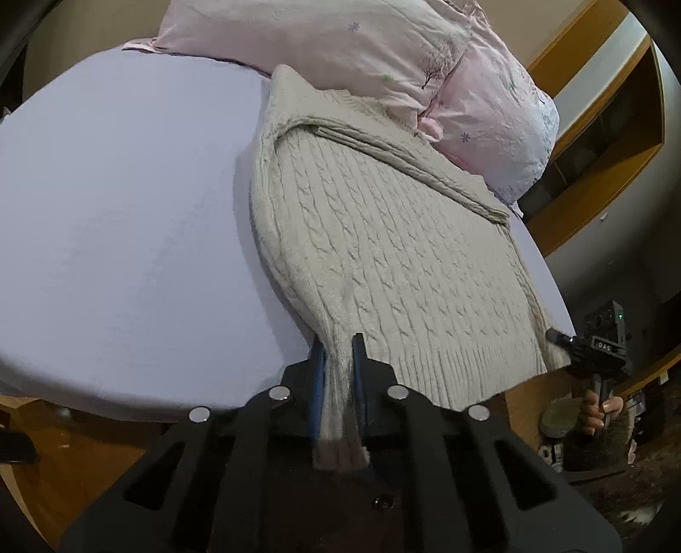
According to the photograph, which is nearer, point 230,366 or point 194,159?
point 230,366

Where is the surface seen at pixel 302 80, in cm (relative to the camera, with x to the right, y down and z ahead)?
(-5.1, -28.0, 29.6)

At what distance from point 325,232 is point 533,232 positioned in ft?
6.430

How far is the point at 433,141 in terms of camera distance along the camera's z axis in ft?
1.593

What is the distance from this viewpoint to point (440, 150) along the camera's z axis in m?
0.527

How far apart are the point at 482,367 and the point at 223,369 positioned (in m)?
0.189

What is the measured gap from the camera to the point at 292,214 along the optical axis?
6.57 inches

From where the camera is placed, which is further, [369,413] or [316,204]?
[316,204]

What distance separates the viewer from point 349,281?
0.531 ft

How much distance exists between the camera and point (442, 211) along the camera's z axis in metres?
0.308

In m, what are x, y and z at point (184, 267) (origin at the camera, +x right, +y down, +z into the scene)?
(-0.081, -0.005, 0.120)

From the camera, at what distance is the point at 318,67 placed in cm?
31.7

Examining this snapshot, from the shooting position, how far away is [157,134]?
0.152 metres

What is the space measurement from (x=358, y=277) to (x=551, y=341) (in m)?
0.278

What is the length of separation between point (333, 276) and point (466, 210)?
30.7 centimetres

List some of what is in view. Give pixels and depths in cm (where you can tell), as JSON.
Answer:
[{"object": "cream cable-knit sweater", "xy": [383, 238]}, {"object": "lavender bed sheet", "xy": [120, 220], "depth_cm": 11.0}]

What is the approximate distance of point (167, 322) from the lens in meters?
0.103

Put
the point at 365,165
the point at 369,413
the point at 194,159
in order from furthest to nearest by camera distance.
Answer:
the point at 365,165 → the point at 194,159 → the point at 369,413
